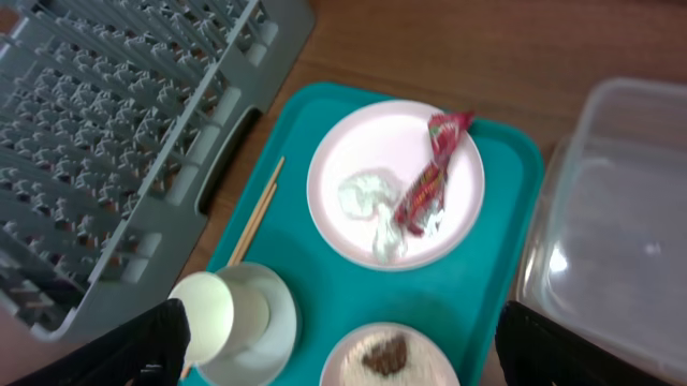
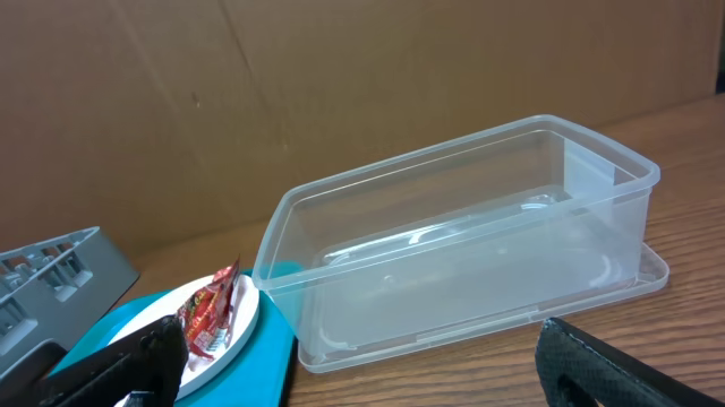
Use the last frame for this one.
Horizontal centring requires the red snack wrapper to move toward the right.
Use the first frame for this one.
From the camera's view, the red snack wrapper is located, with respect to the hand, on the right.
